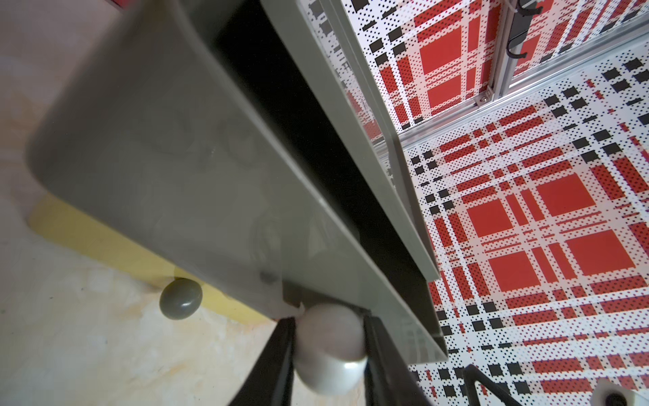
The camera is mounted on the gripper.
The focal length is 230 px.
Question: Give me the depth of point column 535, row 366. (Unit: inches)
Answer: 17

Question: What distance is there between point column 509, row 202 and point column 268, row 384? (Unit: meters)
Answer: 0.62

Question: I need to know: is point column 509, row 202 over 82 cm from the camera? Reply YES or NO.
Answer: NO.

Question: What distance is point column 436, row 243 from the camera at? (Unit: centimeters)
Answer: 57

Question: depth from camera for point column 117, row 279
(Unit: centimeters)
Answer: 18

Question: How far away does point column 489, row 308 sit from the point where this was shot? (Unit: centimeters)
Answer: 49

